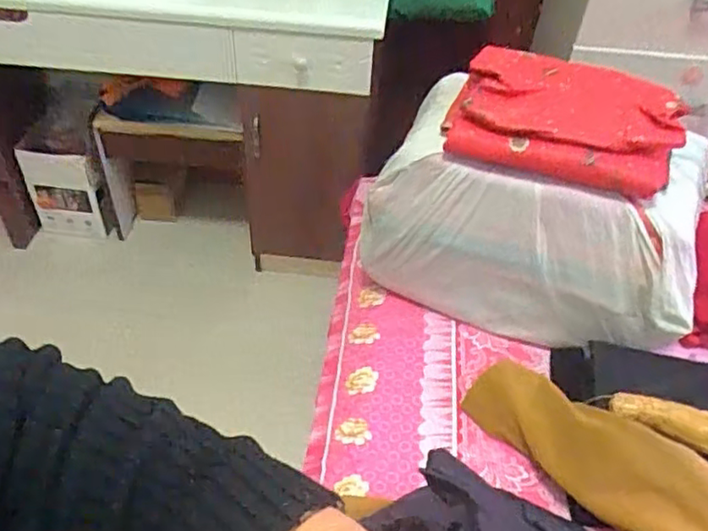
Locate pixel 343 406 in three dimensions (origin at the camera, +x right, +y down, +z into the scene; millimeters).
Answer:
(-16, 213, 962)

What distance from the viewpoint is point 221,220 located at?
188.2cm

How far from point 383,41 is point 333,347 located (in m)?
0.68

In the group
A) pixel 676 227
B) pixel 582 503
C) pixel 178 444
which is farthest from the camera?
pixel 676 227

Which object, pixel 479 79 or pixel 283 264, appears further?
pixel 283 264

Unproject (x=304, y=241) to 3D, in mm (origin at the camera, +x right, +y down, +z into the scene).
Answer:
(-143, -68, 1825)

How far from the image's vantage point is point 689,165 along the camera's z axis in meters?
0.95

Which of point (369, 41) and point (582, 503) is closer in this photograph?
point (582, 503)

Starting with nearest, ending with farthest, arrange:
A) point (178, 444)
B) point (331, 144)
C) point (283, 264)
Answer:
1. point (178, 444)
2. point (331, 144)
3. point (283, 264)

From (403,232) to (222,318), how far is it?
3.751 feet

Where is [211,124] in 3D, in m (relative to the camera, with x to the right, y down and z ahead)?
(-0.354, -0.349, 1.594)

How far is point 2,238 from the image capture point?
1941mm

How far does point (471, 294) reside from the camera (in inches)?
39.85

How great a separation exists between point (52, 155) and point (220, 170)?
0.47 metres

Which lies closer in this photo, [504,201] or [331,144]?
[504,201]

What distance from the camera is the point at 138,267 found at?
199.8 cm

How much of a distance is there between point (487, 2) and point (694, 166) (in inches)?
29.53

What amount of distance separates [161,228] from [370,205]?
1093 millimetres

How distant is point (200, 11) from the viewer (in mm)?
1331

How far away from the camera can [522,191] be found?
35.49 inches

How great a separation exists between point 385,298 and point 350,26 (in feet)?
1.92

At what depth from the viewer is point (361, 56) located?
4.470ft

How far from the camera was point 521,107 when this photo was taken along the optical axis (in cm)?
87.9
